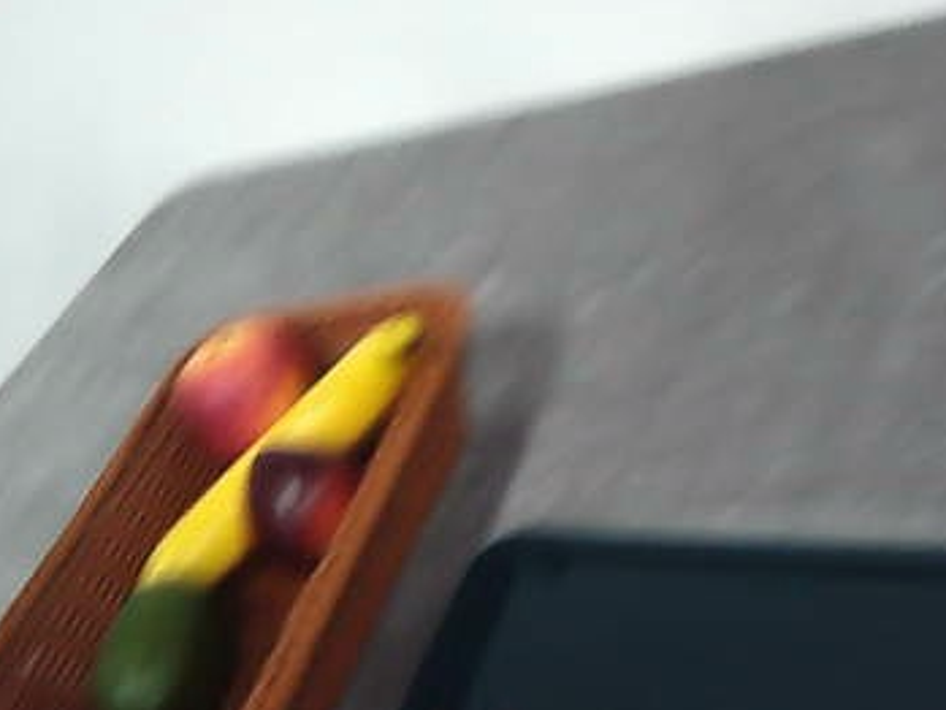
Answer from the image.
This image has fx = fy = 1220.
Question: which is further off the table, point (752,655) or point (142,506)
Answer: point (142,506)

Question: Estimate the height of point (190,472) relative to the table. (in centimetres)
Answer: 3.5 cm

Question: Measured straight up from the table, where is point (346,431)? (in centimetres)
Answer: 5.5 cm

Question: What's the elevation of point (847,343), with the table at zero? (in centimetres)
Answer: 0.0 cm

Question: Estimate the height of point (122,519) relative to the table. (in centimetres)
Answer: 5.0 cm

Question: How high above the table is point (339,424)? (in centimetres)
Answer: 5.9 cm

